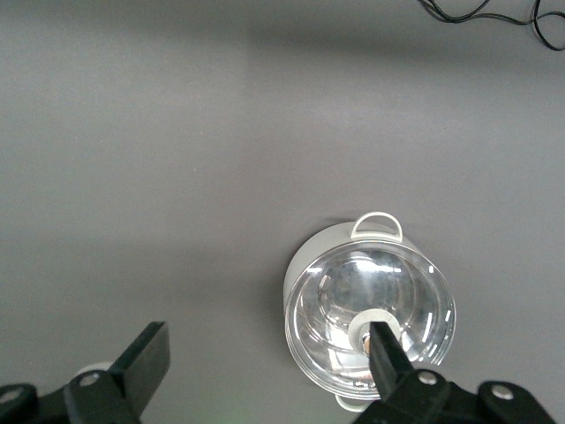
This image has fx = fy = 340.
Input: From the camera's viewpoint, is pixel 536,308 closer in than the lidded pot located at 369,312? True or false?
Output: false
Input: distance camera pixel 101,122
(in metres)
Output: 0.567 m
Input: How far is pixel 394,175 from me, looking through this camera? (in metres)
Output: 0.576 m
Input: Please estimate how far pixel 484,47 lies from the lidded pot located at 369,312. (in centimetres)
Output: 45.7 cm
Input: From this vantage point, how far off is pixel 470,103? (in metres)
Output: 0.556 m
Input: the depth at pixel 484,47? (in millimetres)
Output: 542 mm
